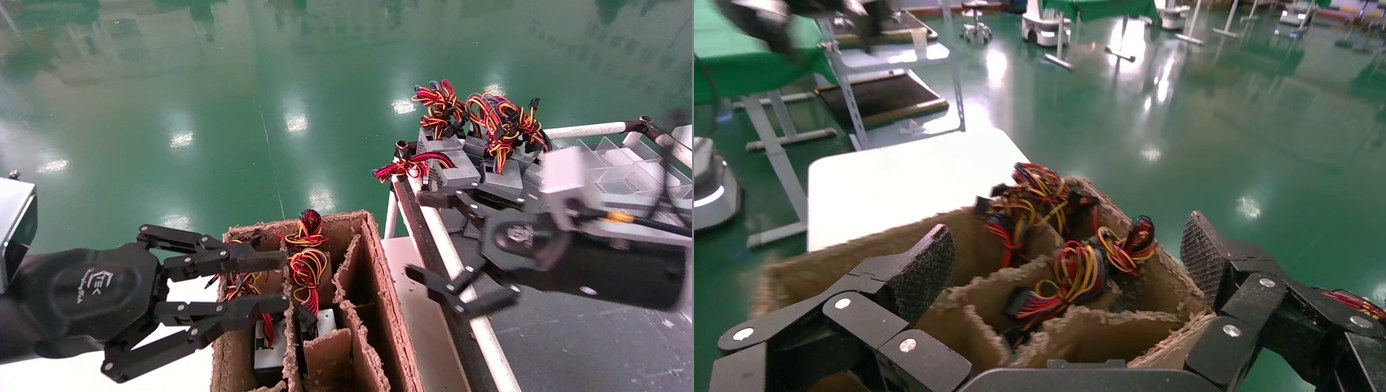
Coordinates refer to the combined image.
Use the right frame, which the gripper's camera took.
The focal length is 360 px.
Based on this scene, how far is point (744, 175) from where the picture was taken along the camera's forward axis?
6.374 feet

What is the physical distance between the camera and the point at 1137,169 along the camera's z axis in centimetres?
230.1

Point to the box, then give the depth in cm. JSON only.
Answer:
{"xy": [1095, 334], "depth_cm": 37.2}

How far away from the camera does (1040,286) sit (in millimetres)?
422

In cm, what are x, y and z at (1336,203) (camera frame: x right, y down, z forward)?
(176.0, 2.3, 211.1)

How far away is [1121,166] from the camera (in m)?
2.317

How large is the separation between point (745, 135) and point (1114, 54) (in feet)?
11.769

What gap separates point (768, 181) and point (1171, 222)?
2.183m

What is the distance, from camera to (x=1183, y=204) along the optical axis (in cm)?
203.5

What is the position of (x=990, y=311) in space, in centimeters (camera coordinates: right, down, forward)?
(-6.0, 12.8, 40.8)

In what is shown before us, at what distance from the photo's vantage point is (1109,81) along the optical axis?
3.481 m

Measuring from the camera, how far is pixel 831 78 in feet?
4.353

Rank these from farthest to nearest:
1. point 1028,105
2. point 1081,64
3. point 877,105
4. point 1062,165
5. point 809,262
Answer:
point 1081,64 > point 1028,105 > point 1062,165 > point 877,105 > point 809,262

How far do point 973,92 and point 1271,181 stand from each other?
2.389 metres

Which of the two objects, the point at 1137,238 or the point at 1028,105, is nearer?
the point at 1137,238

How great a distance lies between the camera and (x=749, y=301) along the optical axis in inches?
51.85

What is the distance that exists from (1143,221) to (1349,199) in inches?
98.23

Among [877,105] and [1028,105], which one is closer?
[877,105]
